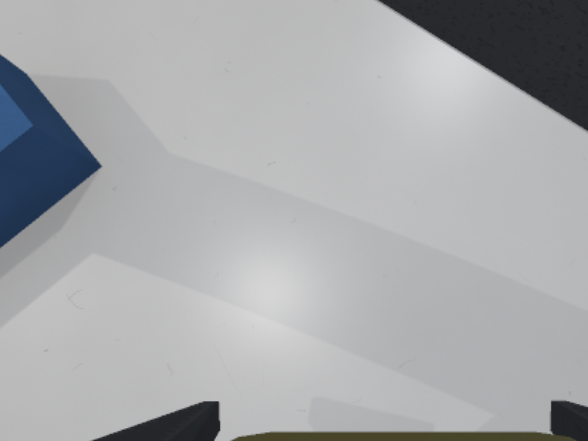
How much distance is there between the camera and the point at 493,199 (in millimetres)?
200

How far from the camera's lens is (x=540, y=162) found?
0.200m

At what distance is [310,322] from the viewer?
199mm

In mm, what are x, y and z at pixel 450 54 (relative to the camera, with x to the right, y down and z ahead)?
(64, -67, 212)

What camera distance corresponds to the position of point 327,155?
20.9 cm

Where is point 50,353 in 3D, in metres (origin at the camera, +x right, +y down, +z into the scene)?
(-0.093, 0.052, 0.207)

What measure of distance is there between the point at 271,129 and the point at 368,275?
7.0cm

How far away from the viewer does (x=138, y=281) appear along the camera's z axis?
20.8 centimetres

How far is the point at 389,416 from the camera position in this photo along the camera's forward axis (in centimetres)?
19.0

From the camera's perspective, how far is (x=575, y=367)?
18.6cm

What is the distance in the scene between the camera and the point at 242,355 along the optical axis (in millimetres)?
199

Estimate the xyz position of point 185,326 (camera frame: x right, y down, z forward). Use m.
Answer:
(-0.041, 0.041, 0.203)

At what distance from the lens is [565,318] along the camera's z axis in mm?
189
